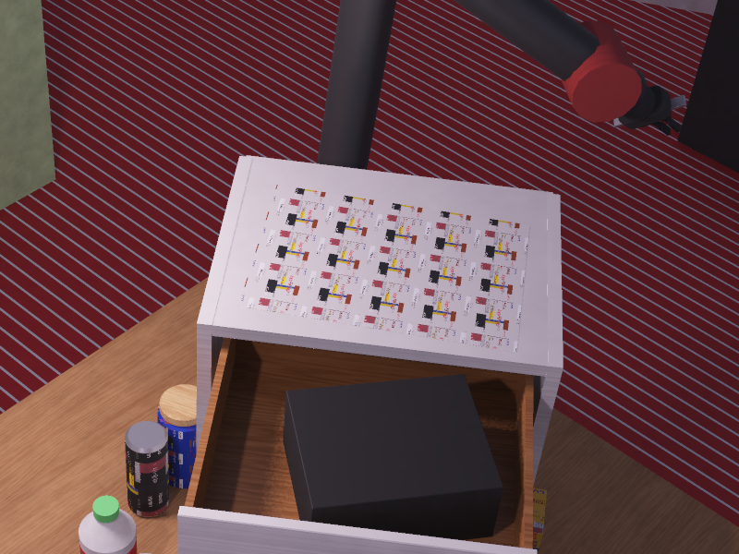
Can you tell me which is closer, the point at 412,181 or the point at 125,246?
the point at 412,181

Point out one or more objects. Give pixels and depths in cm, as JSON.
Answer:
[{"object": "bottle", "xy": [107, 529], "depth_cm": 166.5}]

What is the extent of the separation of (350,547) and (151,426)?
51.4 centimetres

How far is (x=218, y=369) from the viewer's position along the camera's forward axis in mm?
1488

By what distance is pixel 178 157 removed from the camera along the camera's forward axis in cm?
387.2

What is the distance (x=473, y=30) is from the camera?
4.460 meters

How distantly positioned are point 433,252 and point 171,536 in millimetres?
531

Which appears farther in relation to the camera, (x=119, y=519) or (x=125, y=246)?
(x=125, y=246)

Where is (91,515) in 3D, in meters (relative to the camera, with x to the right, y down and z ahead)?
(-0.325, 0.280, 1.678)

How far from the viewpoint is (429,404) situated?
1463mm

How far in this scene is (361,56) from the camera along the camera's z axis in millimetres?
1764

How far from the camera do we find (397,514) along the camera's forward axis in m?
1.386

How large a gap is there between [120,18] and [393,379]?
9.842 ft

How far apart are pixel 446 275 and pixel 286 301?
18.3cm

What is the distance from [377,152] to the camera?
396.1 centimetres

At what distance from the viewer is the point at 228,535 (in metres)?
1.341

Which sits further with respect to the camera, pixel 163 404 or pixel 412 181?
pixel 163 404

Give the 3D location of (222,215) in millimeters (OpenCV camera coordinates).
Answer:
(-382, -159, 3709)
